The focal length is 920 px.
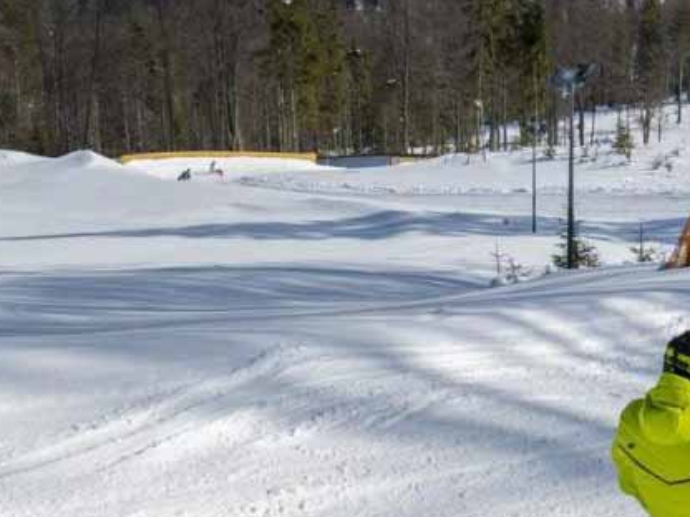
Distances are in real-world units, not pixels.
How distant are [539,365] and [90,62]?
2412 inches

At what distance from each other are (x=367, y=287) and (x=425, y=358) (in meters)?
7.57

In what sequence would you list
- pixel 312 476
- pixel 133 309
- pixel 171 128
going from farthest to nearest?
pixel 171 128, pixel 133 309, pixel 312 476

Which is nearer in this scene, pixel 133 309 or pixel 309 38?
pixel 133 309

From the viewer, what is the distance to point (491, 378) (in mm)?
5846

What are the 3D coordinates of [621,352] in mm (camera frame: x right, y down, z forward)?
(1945, 679, 6373)

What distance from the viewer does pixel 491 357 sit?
6.10 meters

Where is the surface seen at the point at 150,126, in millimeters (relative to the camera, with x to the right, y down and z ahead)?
(-14033, -10213, 75883)

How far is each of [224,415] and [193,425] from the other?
0.17m

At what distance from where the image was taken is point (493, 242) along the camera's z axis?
18.0 metres

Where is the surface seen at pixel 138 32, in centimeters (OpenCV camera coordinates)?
(-1310, -1523, 6615)

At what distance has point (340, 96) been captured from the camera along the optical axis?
60.3 meters

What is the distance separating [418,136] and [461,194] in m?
46.1

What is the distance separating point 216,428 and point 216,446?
5.2 inches

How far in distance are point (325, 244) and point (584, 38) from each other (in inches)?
2458

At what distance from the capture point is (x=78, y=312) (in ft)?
38.0

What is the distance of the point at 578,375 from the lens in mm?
6009

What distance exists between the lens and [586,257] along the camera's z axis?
13973 millimetres

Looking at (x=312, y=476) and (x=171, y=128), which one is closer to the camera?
(x=312, y=476)

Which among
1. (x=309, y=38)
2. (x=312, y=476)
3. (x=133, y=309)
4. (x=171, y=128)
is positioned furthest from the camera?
(x=171, y=128)

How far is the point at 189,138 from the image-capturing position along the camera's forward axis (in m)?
72.8

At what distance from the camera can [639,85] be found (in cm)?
7492
